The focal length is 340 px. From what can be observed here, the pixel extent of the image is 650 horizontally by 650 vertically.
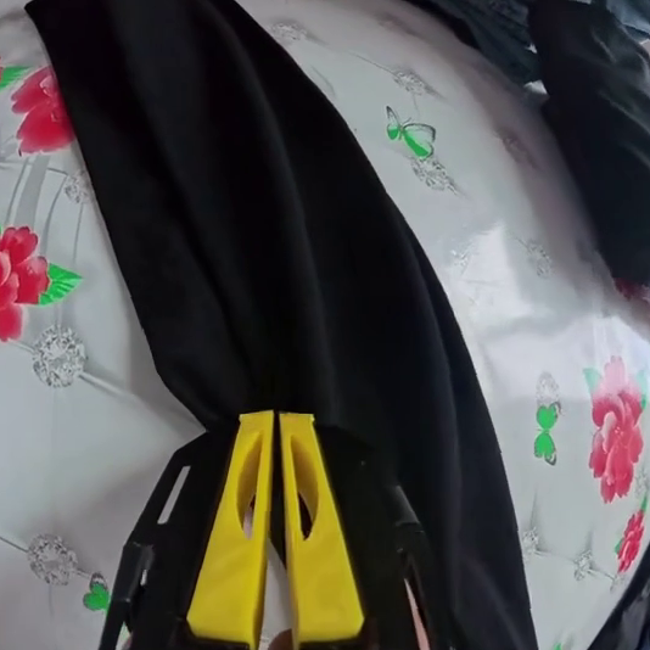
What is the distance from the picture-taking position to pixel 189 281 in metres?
0.203

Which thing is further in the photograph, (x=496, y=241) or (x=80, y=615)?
(x=496, y=241)

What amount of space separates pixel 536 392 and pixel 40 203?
0.428 meters

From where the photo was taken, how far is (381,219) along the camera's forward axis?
23.4 centimetres

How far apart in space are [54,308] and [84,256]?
41 millimetres

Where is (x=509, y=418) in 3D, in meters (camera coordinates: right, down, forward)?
(0.158, 0.068, 0.263)

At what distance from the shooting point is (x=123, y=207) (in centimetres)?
20.4

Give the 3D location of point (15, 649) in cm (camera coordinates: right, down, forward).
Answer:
(-22.6, 22.3, 9.7)

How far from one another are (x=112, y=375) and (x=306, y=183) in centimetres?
18.4

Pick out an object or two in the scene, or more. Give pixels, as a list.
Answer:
- black thermal pants (272, 231)

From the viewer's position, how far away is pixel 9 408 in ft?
0.505

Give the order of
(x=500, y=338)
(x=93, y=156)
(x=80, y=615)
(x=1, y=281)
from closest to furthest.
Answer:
(x=80, y=615) → (x=1, y=281) → (x=93, y=156) → (x=500, y=338)

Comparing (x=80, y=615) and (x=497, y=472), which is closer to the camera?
(x=80, y=615)

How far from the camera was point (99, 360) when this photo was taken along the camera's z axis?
0.181 metres

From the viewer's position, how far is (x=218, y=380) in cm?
18.9

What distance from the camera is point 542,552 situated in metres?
0.253

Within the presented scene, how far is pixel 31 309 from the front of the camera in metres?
0.175

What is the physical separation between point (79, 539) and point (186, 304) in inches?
6.61
